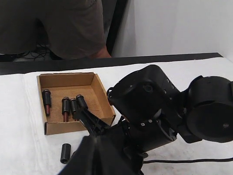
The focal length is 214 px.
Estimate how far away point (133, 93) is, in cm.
28.4
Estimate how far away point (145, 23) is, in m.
1.339
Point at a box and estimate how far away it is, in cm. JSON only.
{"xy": [72, 126], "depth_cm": 44.3}
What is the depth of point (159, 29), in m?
1.221
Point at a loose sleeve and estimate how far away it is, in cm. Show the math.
Location: (65, 152)
Edge pixels: (64, 163), (67, 143)
Size in the image = √((67 - 64)² + (163 - 143)²) = 20 px
Actual size ≈ 3.6 cm
Depth = focal length × actual size / size in the image = 214 × 3.6 / 20 = 38.5 cm
